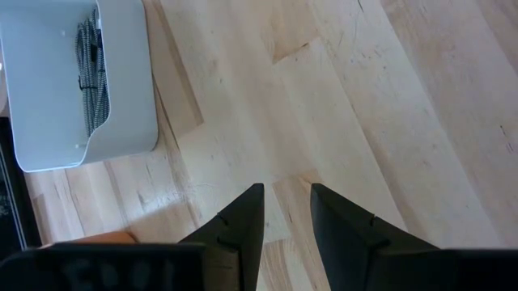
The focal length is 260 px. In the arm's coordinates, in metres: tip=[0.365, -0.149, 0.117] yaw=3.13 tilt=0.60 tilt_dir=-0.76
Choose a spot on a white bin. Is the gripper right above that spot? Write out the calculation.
White bin: pixel (38, 21)
Where the gripper would land: (336, 178)
Gap right in the image ~ -0.323 m
Gap up in the image ~ 0.175 m
Image right, in the arm's axes = (cos(yaw), sin(yaw)) = (cos(3.13), sin(3.13)) = (-1.000, 0.012)
Image up, in the arm's axes = (-sin(yaw), cos(yaw)) = (-0.012, -1.000)
Move = gap right * image right + gap up * image up = -0.323 * (-1.000, 0.012) + 0.175 * (-0.012, -1.000) = (0.321, -0.179) m
Goal = tip + move = (0.365, -0.149) + (0.321, -0.179) = (0.686, -0.328) m
Length of the move = sqrt(0.321**2 + (-0.179)**2) = 0.368 m
Lined up (within 0.02 m)? 0.368 >= 0.02, so no
